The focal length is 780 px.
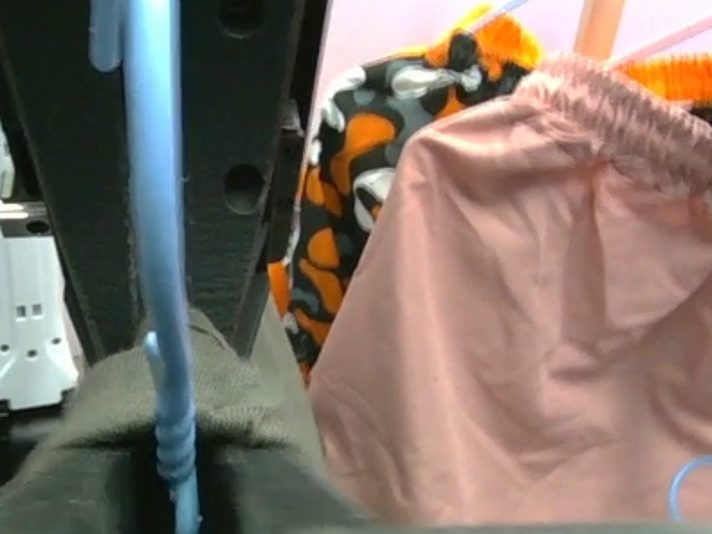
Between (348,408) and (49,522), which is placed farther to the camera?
(348,408)

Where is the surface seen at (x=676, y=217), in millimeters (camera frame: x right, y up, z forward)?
(157, 24, 424)

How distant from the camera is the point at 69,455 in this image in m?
0.096

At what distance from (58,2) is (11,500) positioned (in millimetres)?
85

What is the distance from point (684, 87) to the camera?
20.75 inches

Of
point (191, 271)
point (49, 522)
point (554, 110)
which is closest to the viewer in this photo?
point (49, 522)

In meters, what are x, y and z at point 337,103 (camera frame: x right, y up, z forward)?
(-0.012, 0.095, 0.469)

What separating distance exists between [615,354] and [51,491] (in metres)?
0.416

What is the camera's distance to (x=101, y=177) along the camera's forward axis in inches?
5.72

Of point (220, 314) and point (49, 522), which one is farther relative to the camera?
point (220, 314)

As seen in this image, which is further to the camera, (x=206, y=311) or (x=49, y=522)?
(x=206, y=311)

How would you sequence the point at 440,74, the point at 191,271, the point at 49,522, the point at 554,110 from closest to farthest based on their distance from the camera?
the point at 49,522
the point at 191,271
the point at 554,110
the point at 440,74

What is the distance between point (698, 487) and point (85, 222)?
44.6 centimetres

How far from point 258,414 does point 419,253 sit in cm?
29.6

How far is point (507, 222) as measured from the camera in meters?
0.414

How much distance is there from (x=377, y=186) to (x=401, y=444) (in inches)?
5.93

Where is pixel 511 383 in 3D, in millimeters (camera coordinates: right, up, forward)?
(82, -64, 446)

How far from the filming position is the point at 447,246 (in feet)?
1.357

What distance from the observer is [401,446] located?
16.29 inches

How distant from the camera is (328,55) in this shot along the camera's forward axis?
78.6cm

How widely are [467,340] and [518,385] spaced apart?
42 millimetres

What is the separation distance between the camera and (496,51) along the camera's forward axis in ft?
1.594

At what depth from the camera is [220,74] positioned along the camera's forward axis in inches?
5.52
